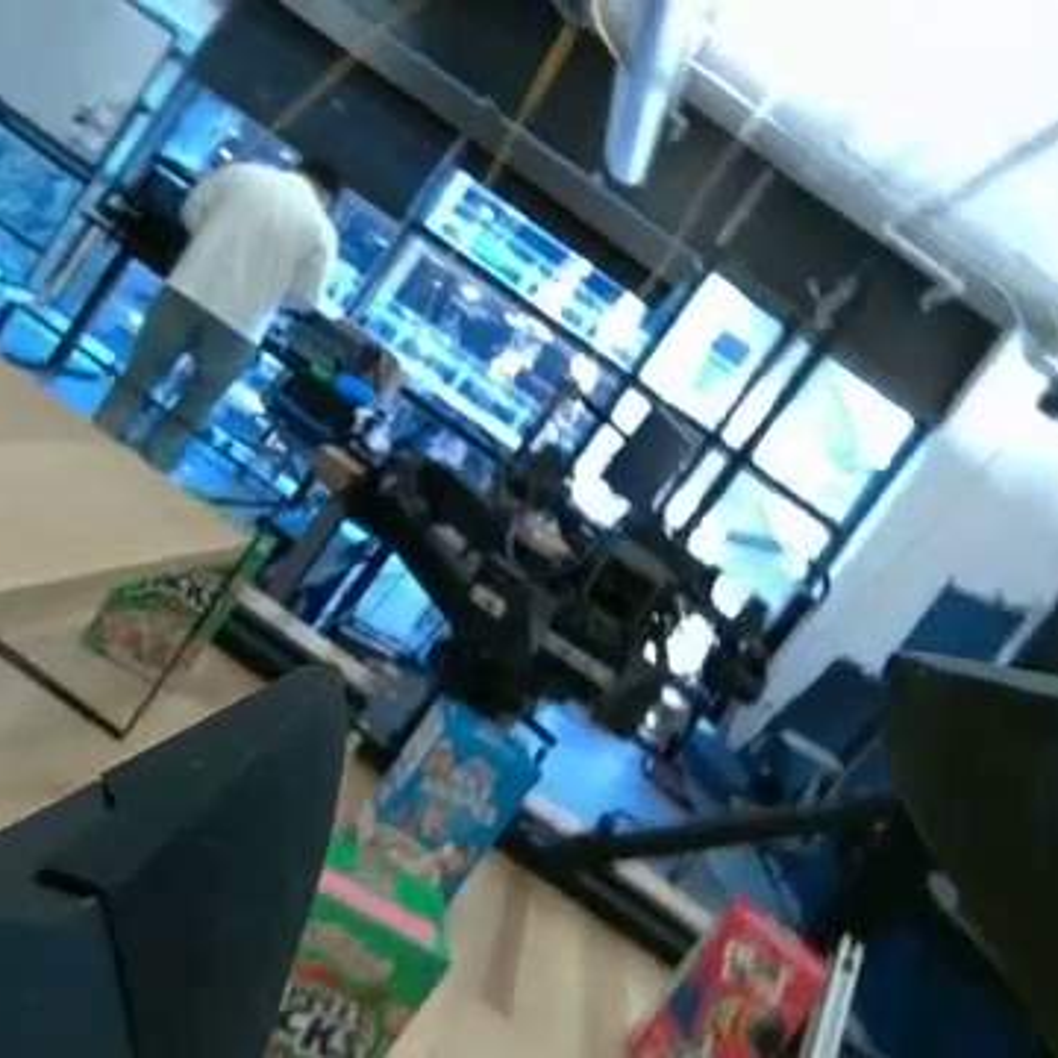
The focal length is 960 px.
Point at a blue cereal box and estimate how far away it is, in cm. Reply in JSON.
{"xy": [465, 774], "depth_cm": 59.7}
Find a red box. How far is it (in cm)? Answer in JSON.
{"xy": [745, 994], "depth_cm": 60.6}
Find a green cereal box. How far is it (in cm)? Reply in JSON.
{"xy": [374, 944], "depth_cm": 34.0}
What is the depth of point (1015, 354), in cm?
377.1
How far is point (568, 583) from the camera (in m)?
0.703
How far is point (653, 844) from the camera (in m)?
0.794
